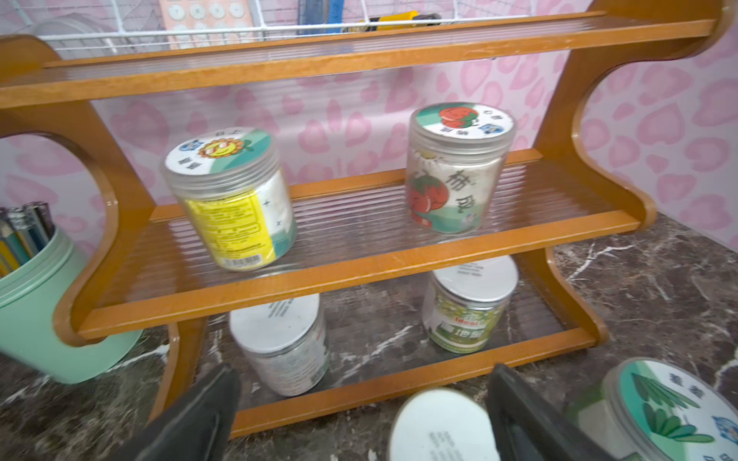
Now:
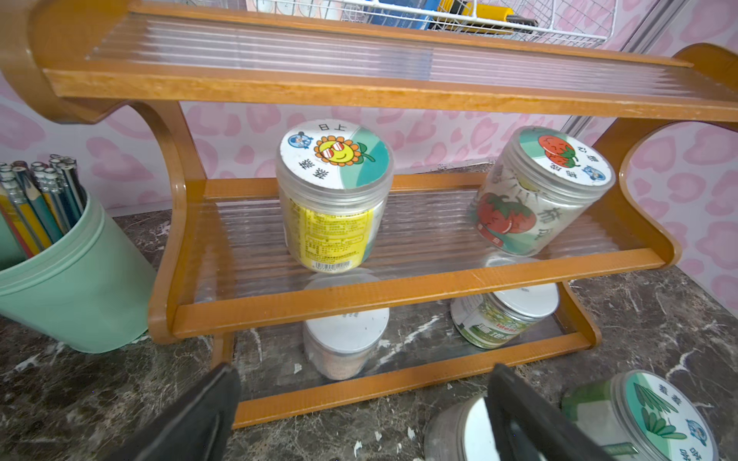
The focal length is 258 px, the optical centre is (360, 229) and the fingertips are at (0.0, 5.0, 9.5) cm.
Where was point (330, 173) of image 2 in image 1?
[202, 164]
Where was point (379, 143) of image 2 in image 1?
[266, 137]
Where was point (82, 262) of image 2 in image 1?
[48, 284]
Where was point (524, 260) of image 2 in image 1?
[458, 238]
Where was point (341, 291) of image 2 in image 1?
[248, 284]
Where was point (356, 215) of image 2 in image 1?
[231, 199]
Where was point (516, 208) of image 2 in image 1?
[426, 181]
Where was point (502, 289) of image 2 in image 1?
[429, 269]
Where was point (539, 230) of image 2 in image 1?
[458, 200]
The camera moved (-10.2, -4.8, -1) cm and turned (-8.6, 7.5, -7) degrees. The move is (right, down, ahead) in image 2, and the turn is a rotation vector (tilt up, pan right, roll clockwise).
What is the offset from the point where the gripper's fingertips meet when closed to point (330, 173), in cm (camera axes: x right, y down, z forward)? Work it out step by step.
Same point in image 1: (202, 164)
Lens distortion: small
Corrected for the turn = (202, 164) rotated by (8.6, -7.5, 7) degrees = (153, 87)
Disparity in x = 153 − 330 = -177 px
Pixels from centre = 153 − 360 = -207 px
Depth = (focal length × move right − pixels from centre × move ahead) / disparity = (258 × (-10.2) − (-207) × (-1)) / (-177) = (-2631.6 − 207) / (-177) = -2838.6 / (-177) = 16.0 cm
Right of the camera ≈ -1.9 cm
Down from the camera ≈ -3.3 cm
From the fingertips = (right, down, depth) − fingertips = (-1.9, -3.3, 16.0) − (0.0, 5.0, 9.5) = (-1.9, -8.3, 6.5) cm
If I closed now, would that point be between the fingertips? no
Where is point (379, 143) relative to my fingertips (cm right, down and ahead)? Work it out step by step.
Same point in image 1: (266, 137)
Lens distortion: small
Corrected for the turn = (266, 137) rotated by (8.6, -7.5, 7) degrees = (233, 68)
Disparity in x = 233 − 379 = -146 px
Pixels from centre = 233 − 360 = -127 px
Depth = (focal length × move right − pixels from centre × move ahead) / disparity = (258 × (-10.2) − (-127) × (-1)) / (-146) = (-2631.6 − 127) / (-146) = -2758.6 / (-146) = 18.9 cm
Right of the camera ≈ 1.4 cm
Down from the camera ≈ -5.9 cm
From the fingertips = (right, down, depth) − fingertips = (1.4, -5.9, 18.9) − (0.0, 5.0, 9.5) = (1.4, -10.9, 9.4) cm
If I closed now, would that point be between the fingertips? no
